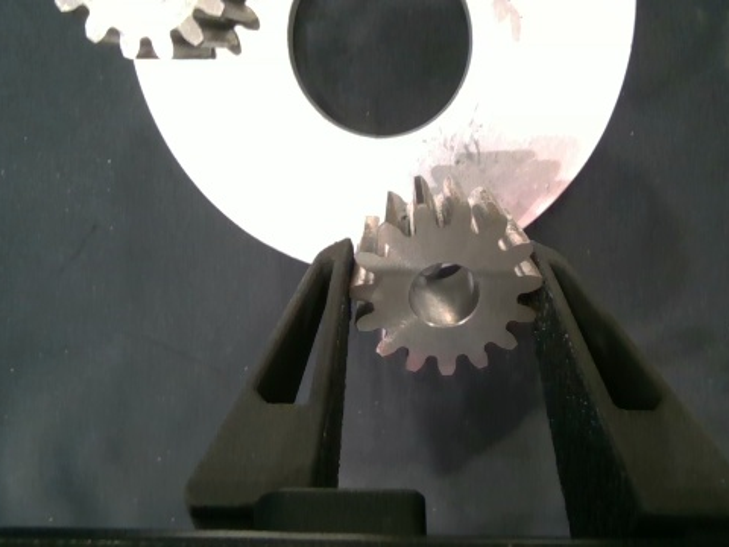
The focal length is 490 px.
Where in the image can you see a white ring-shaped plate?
(228,167)

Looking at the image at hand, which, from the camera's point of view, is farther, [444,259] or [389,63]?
[389,63]

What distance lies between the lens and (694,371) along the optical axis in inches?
7.17

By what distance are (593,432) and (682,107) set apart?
0.395 ft

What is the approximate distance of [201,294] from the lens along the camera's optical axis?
181 millimetres

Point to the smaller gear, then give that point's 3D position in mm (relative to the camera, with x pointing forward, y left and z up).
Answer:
(433, 342), at (113, -16, -16)

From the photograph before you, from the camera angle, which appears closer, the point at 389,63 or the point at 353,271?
the point at 353,271

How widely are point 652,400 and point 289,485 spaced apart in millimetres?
59

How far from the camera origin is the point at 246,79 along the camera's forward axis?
14.5 centimetres

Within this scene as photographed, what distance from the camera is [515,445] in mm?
201

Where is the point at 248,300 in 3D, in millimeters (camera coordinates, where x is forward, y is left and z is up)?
(180, 41, -10)

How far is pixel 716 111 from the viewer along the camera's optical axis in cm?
14.5

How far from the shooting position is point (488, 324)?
0.11m

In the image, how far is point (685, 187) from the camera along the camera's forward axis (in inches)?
6.09

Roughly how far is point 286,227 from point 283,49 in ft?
0.17

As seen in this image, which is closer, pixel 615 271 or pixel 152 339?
pixel 615 271

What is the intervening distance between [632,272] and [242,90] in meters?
0.14

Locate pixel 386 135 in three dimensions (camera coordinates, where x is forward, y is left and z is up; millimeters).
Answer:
(153, -7, 43)

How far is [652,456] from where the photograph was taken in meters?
0.07
